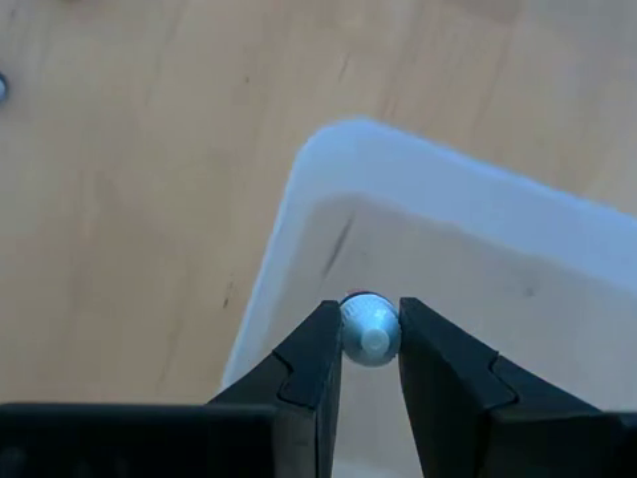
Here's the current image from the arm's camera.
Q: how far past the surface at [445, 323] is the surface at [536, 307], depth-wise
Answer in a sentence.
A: The surface at [536, 307] sits 10.5 centimeters further back.
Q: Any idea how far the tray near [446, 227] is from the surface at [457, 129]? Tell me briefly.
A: Somewhere around 4.5 centimeters.
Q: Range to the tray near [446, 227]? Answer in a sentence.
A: I'd say 19.2 centimeters.
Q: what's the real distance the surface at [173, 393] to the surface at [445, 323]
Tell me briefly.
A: Approximately 13.3 centimeters.
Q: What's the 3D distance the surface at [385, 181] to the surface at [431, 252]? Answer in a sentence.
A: The distance is about 3.8 centimeters.
